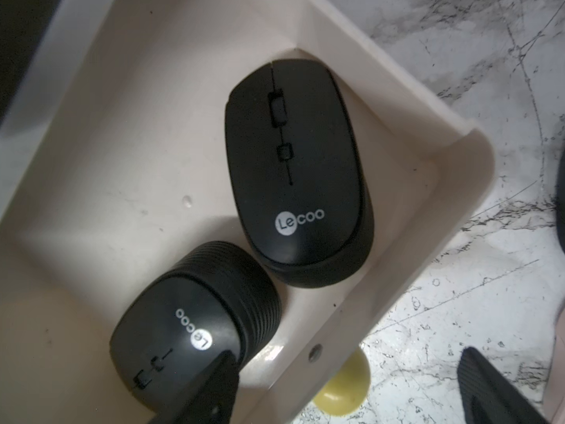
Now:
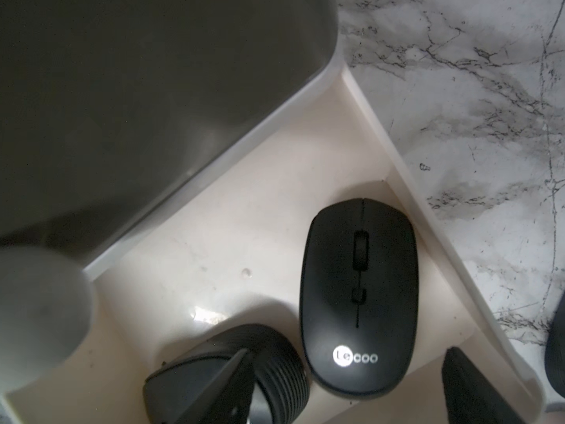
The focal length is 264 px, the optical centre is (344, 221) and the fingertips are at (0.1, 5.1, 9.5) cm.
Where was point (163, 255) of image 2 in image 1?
[102, 214]
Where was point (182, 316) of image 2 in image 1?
[138, 271]
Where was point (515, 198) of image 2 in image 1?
[482, 79]
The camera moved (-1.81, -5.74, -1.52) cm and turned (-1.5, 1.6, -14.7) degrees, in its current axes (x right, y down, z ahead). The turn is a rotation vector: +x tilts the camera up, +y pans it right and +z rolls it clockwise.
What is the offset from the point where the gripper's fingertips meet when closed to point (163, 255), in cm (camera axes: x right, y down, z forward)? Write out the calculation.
Same point in image 1: (102, 214)
Lens distortion: small
Corrected for the turn = (102, 214) rotated by (1.5, -1.6, 14.7) degrees = (98, 143)
Shift in y = 143 - 255 = -112 px
Pixels from centre = 143 - 221 = -78 px
Depth = (focal length * move down - pixels from centre * move ahead) / shift = (264 * (-5.74) - (-78) * (-1.52)) / (-112) = (-1515.36 - 118.56) / (-112) = -1633.92 / (-112) = 14.6 cm
Right of the camera = (x - centre x) * depth / focal length = (163 - 344) * 14.6 / 264 = -10.0 cm
Down from the camera = (y - centre y) * depth / focal length = (255 - 221) * 14.6 / 264 = 1.9 cm
Offset = (right, down, depth) - fingertips = (-10.0, 1.9, 14.6) - (0.1, 5.1, 9.5) = (-10.1, -3.2, 5.1) cm
Would the fingertips close on that exact spot? no
